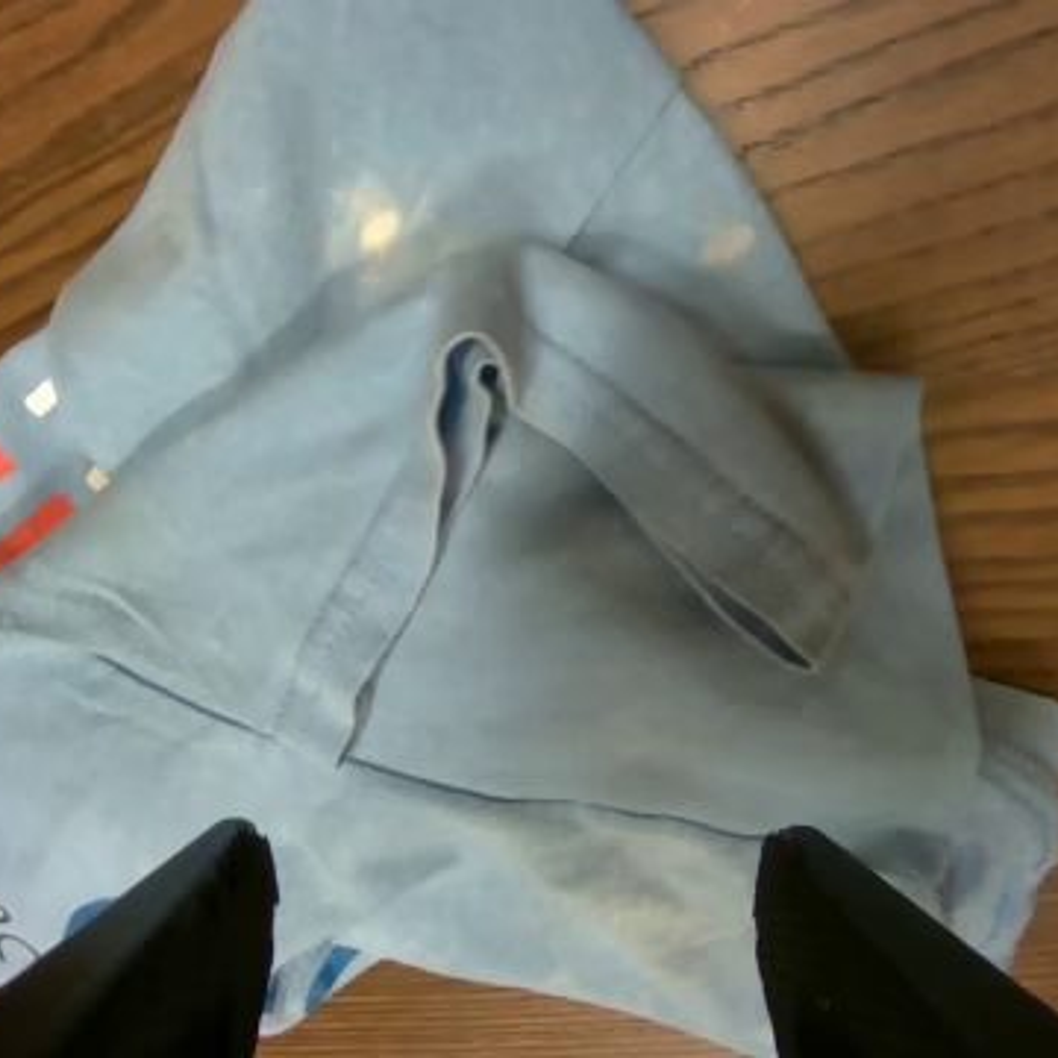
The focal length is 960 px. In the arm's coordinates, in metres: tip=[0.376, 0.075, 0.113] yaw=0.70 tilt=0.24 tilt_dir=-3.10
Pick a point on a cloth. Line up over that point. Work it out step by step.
Cloth: at (398, 553)
Going straight down, the gripper lands at: (614, 552)
Error right in the picture ≈ -0.045 m
Error up in the picture ≈ -0.002 m
Picture right, in the arm's axes = (cos(yaw), sin(yaw)) = (cos(0.70), sin(0.70)) = (0.765, 0.644)
Picture up, in the arm's axes = (-sin(yaw), cos(yaw)) = (-0.644, 0.765)
Move = error right × picture right + error up × picture up = -0.045 × (0.765, 0.644) + (-0.002) × (-0.644, 0.765) = (-0.033, -0.031) m
Goal = tip + move = (0.376, 0.075) + (-0.033, -0.031) = (0.343, 0.044) m
Distance to move = √((-0.033)² + (-0.031)²) = 0.045 m
Already lined up (within 0.02 m)? 0.045 ≥ 0.02, so no
